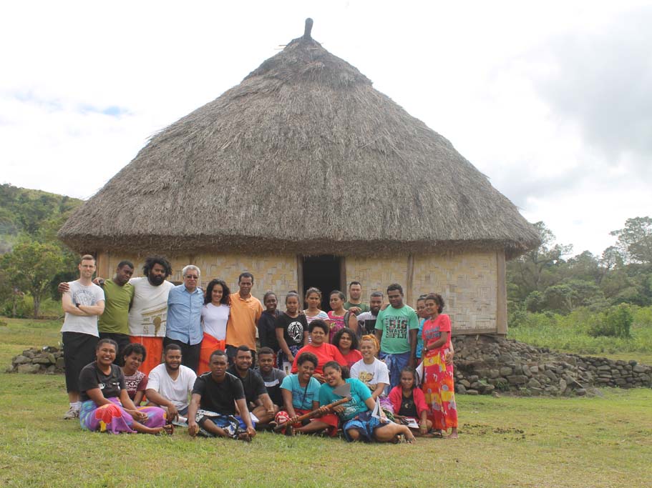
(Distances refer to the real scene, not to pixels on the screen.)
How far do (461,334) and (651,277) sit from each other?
74.1 ft

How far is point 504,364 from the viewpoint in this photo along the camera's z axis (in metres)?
9.96

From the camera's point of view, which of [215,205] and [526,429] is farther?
[215,205]

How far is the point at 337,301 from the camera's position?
677 cm

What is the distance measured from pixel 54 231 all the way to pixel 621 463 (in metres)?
26.6

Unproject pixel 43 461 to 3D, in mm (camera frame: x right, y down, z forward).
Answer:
(-1720, 1324, 3941)

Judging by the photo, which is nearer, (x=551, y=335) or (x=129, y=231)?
(x=129, y=231)

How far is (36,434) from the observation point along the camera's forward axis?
15.1 ft

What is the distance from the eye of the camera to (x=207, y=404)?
5242 millimetres

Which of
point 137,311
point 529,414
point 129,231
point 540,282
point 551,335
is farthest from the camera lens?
point 540,282

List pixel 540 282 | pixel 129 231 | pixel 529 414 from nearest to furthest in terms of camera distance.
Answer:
pixel 529 414
pixel 129 231
pixel 540 282

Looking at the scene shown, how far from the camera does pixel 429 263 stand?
10.4 m

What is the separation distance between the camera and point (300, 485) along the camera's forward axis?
3.84 m

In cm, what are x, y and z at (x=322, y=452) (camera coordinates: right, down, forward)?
(-3, 153, 477)

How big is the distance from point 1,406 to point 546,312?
2169cm

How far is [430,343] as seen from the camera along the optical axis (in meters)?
6.08

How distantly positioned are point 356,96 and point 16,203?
1411 inches

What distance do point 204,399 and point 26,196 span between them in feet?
139

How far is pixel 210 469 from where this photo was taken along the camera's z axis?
13.3 feet

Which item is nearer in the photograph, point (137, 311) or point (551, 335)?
point (137, 311)

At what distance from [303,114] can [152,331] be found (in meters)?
6.33

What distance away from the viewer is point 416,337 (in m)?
6.50

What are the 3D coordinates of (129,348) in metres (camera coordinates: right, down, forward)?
(-1.64, 0.87, 5.41)
